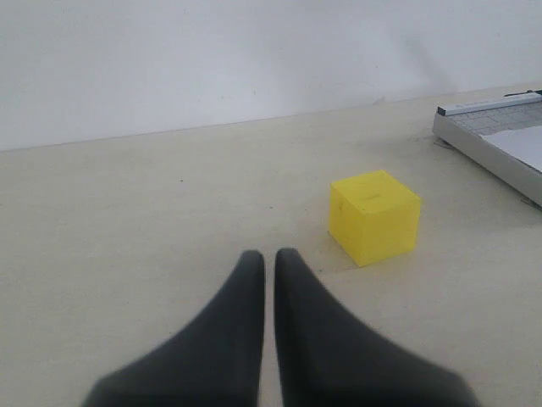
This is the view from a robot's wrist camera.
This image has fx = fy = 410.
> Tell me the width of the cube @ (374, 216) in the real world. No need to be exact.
approximately 92 mm
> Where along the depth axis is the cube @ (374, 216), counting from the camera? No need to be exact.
approximately 361 mm
